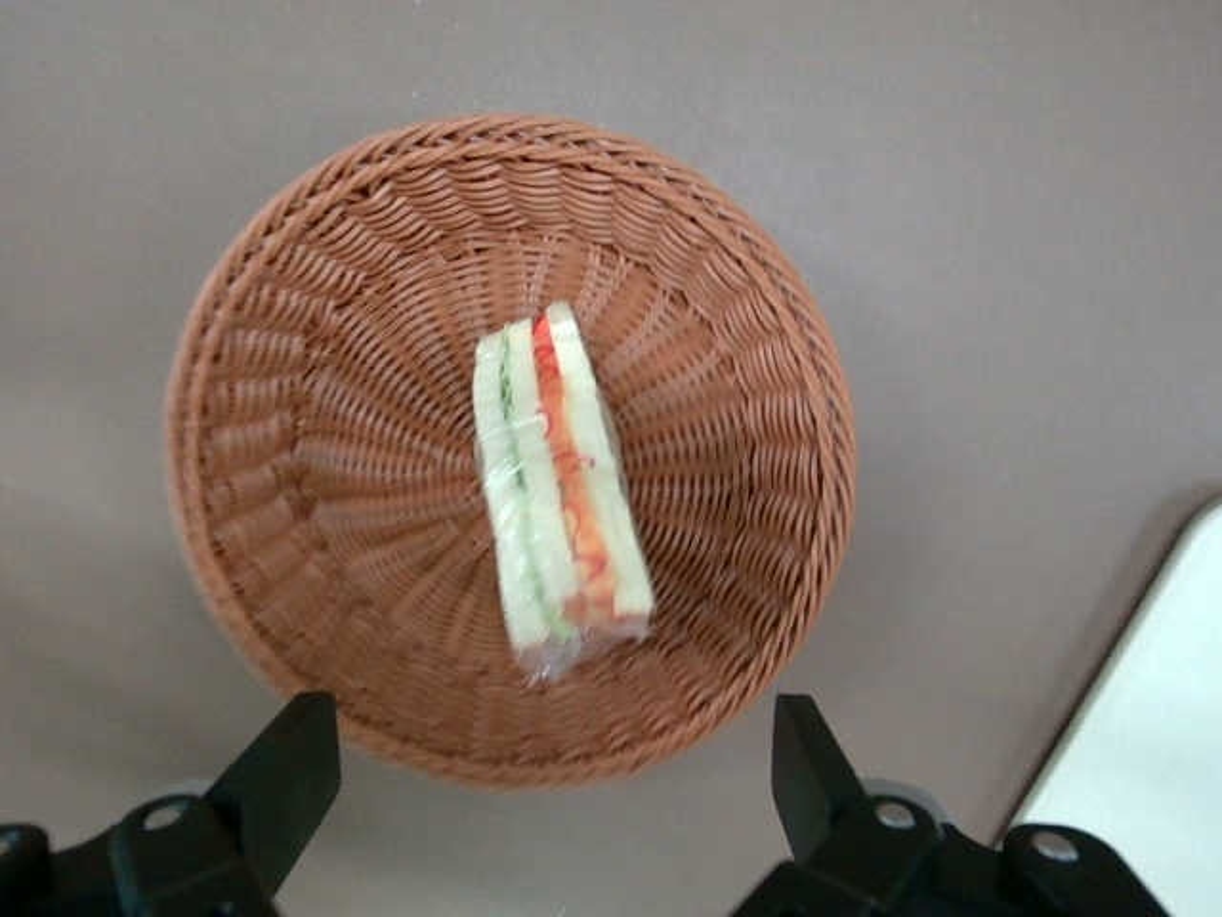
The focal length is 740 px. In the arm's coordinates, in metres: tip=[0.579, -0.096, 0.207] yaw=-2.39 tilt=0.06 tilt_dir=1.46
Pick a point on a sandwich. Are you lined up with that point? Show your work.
Sandwich: pixel (556, 497)
Going straight down, the gripper lands at: (590, 570)
Gap right in the image ≈ -0.013 m
Gap up in the image ≈ 0.020 m
Image right, in the arm's axes = (cos(yaw), sin(yaw)) = (cos(-2.39), sin(-2.39)) = (-0.731, -0.683)
Image up, in the arm's axes = (-sin(yaw), cos(yaw)) = (0.683, -0.731)
Move = gap right × image right + gap up × image up = -0.013 × (-0.731, -0.683) + 0.020 × (0.683, -0.731) = (0.023, -0.006) m
Goal = tip + move = (0.579, -0.096) + (0.023, -0.006) = (0.602, -0.102) m
Length of the move = √(0.023² + (-0.006)²) = 0.024 m
Lined up (within 0.02 m)? 0.024 ≥ 0.02, so no
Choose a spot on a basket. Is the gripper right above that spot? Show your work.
Basket: pixel (251, 383)
Going straight down, the gripper lands at: (590, 570)
Gap right in the image ≈ -0.155 m
Gap up in the image ≈ 0.058 m
Image right, in the arm's axes = (cos(yaw), sin(yaw)) = (cos(-2.39), sin(-2.39)) = (-0.731, -0.683)
Image up, in the arm's axes = (-sin(yaw), cos(yaw)) = (0.683, -0.731)
Move = gap right × image right + gap up × image up = -0.155 × (-0.731, -0.683) + 0.058 × (0.683, -0.731) = (0.153, 0.063) m
Goal = tip + move = (0.579, -0.096) + (0.153, 0.063) = (0.732, -0.033) m
Length of the move = √(0.153² + 0.063²) = 0.165 m
Lined up (within 0.02 m)? 0.165 ≥ 0.02, so no
